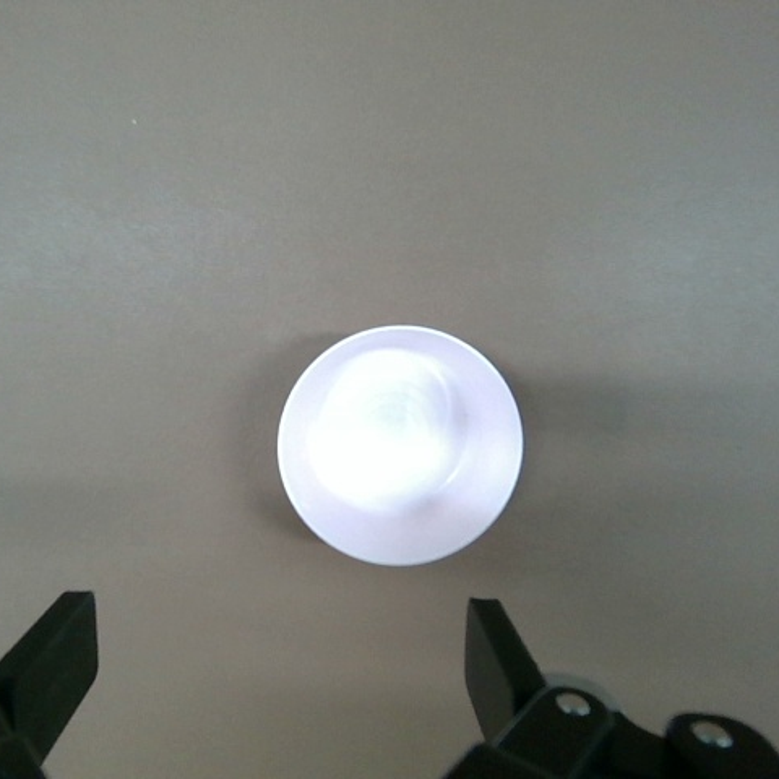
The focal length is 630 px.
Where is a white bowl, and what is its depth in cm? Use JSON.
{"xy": [401, 426], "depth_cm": 34.9}
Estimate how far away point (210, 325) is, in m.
0.34
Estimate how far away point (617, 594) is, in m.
0.36
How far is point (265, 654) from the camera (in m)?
0.37
